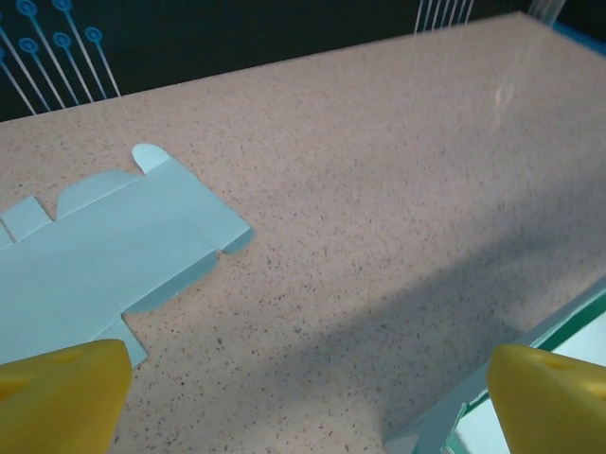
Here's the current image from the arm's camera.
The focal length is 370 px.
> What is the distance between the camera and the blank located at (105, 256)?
349 millimeters.
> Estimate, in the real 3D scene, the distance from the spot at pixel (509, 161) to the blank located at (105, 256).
459 millimeters.
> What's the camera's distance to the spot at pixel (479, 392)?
151 millimeters.
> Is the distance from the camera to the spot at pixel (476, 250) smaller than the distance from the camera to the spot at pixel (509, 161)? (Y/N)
Y.
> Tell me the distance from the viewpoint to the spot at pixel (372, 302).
324 millimeters.
